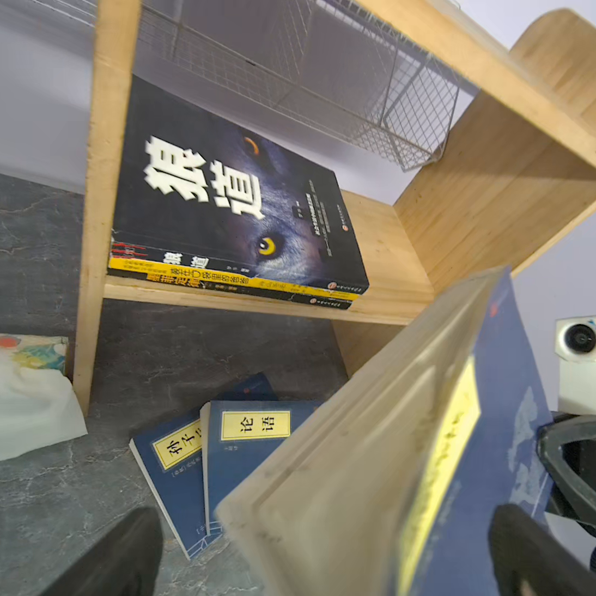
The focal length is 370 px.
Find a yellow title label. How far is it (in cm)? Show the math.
Pixel: (241, 424)
Edge pixels: (221, 426), (289, 425)
Size in the image = sqrt((289 - 221)**2 + (426 - 425)**2) = 68 px
True size ~ 8.6 cm
Depth = focal length * true size / size in the image = 370 * 8.6 / 68 = 46.8 cm
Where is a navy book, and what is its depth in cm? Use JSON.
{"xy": [168, 447], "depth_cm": 40.5}
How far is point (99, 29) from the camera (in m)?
0.146
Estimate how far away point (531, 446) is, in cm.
21.3
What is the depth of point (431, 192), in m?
0.488
